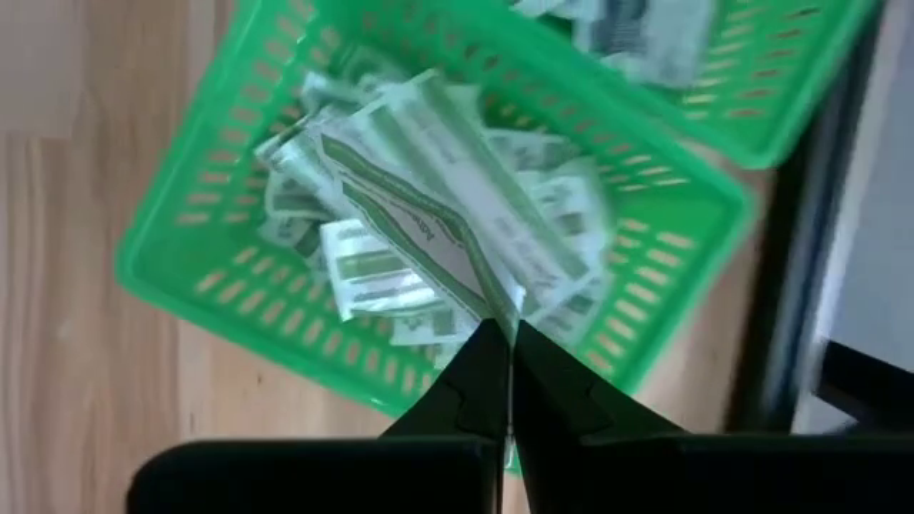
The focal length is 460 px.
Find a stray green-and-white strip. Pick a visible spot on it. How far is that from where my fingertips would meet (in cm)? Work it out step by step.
Where the fingertips would meet: pixel (508, 334), depth ≈ 10.9 cm
Stray green-and-white strip: pixel (379, 287), depth ≈ 14.6 cm
Forward = object depth − fingertip depth = 14.6 − 10.9 = 3.7 cm
Right of the fingertips ≈ -3.7 cm
Down from the fingertips ≈ -0.8 cm
Distance = √(forward² + right² + down²) = √(3.7² + (-3.7)² + (-0.8)²) = 5.3 cm
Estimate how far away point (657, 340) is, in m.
0.143
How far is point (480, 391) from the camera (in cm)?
6.9
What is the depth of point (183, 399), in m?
0.187
